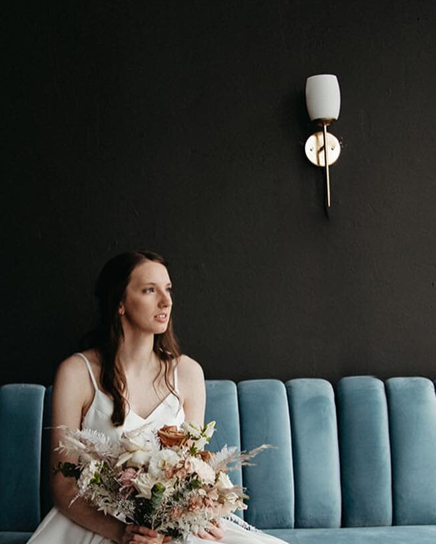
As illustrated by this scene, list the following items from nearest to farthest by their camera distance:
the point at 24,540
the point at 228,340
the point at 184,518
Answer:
the point at 184,518, the point at 24,540, the point at 228,340

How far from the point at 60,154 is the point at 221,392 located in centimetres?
129

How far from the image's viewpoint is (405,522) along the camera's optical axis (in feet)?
12.0

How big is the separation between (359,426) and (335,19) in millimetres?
1795

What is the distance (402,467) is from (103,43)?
2.19 meters

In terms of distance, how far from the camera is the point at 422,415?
3758 mm

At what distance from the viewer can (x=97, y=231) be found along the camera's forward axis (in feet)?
13.7

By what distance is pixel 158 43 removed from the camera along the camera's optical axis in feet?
14.0

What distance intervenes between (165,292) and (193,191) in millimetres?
1044

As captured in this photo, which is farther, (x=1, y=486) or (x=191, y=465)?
(x=1, y=486)

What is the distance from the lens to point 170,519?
98.9 inches

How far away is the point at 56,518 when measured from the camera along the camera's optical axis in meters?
2.95

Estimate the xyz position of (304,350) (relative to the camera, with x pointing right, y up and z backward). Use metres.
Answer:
(0.37, -0.34, -4.18)

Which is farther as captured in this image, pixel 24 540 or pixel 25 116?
pixel 25 116

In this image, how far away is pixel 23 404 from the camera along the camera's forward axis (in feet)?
12.1

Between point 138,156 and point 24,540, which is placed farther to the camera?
point 138,156

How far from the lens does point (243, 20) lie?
4304 millimetres

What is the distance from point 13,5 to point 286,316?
5.97ft

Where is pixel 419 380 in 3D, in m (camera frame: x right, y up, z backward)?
(0.79, -0.43, -3.85)

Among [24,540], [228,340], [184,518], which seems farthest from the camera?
[228,340]

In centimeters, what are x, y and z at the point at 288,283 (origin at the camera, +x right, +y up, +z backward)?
(30, -5, -420)

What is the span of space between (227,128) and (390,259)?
90cm

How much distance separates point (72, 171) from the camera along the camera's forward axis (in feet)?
13.8
